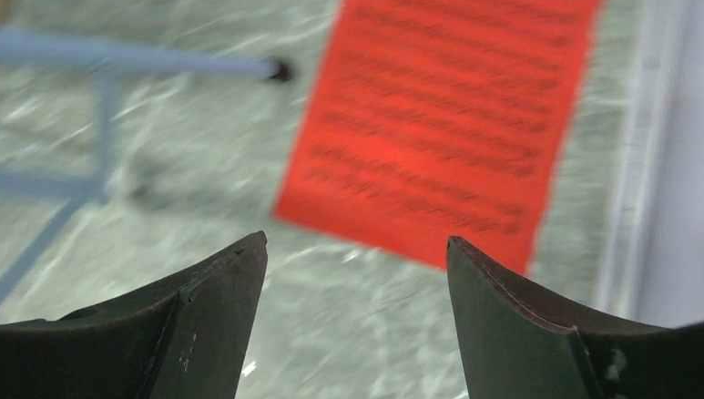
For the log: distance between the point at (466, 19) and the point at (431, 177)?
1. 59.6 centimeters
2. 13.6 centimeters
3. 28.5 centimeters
2
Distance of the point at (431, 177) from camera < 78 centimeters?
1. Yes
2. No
1
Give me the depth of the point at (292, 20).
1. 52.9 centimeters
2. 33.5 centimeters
2
